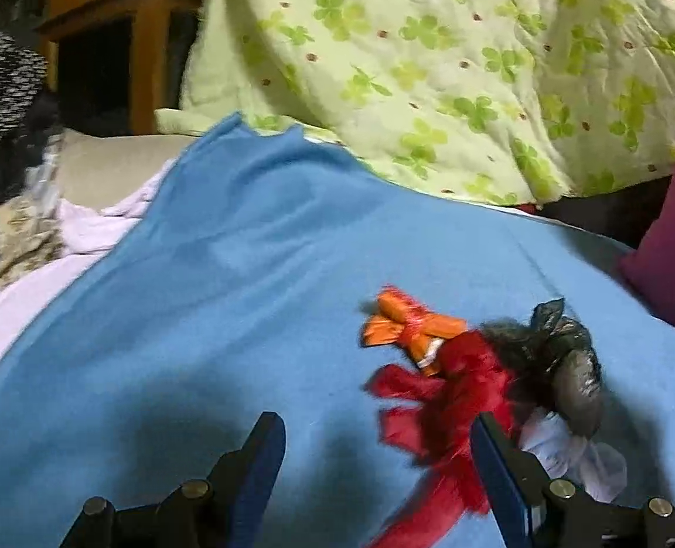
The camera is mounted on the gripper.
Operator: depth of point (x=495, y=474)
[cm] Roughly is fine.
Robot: Roughly 8 centimeters.
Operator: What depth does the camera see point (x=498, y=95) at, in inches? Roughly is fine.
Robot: I'd say 27 inches.
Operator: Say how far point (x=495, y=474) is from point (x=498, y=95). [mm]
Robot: They're about 843 millimeters apart.
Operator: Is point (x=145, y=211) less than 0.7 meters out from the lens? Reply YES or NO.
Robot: YES
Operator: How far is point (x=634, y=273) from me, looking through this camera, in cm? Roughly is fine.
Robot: It's roughly 40 centimeters from the lens.
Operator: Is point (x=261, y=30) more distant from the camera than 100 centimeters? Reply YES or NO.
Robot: NO
